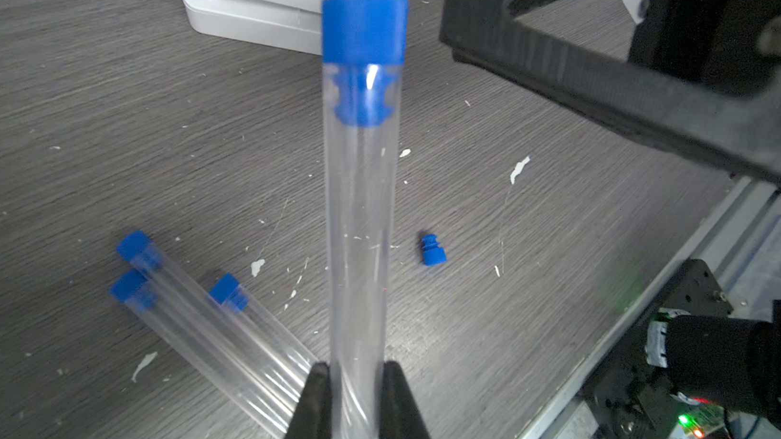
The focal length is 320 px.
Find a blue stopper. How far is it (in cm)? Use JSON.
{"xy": [129, 289], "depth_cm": 17.0}
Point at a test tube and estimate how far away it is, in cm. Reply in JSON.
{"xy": [364, 19], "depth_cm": 6.1}
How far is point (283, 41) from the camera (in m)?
0.235
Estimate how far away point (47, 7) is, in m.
0.196
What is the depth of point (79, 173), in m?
0.185
